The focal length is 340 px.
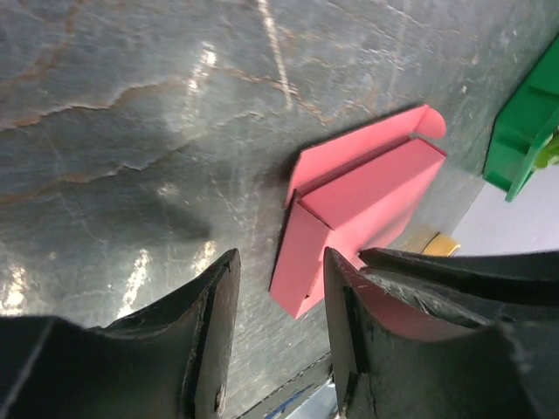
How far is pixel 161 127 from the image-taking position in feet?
0.33

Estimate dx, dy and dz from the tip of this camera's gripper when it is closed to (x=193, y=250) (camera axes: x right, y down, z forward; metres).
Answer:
(-0.036, -0.003, -0.006)

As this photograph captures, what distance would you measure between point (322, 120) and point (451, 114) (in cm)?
18.5

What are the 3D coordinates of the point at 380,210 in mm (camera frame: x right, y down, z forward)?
(54, 0, 193)

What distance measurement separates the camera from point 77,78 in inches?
3.10

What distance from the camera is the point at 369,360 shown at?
70 mm

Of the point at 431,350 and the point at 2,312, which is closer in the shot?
the point at 431,350

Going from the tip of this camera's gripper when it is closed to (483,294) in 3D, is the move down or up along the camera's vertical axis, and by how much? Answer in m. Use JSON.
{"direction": "down", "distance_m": 0.032}

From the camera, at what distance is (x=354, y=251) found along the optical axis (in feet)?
0.67

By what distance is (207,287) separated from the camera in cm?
9.8

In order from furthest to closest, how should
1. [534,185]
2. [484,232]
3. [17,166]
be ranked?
1. [484,232]
2. [534,185]
3. [17,166]

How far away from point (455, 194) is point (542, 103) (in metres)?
0.16

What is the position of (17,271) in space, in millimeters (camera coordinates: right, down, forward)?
(-74, 17, 94)

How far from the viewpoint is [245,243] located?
170 millimetres

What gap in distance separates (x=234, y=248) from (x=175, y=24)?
0.10m

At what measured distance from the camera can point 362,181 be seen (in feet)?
0.62

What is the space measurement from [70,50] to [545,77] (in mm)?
497

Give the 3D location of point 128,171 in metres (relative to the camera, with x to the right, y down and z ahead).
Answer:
(-0.047, -0.012, 0.102)

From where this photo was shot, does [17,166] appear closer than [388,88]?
Yes

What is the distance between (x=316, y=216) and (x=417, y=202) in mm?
121

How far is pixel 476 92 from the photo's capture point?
0.31 m

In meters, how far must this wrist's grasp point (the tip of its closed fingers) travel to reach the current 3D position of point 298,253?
0.04

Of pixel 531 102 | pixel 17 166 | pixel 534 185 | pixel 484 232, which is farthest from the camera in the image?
pixel 484 232

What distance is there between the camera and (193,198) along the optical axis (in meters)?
0.13

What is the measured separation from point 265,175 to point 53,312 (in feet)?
0.30

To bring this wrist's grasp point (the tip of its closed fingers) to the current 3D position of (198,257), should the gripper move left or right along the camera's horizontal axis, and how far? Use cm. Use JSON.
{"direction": "left", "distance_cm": 3.5}

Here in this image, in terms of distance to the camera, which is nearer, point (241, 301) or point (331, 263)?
point (331, 263)
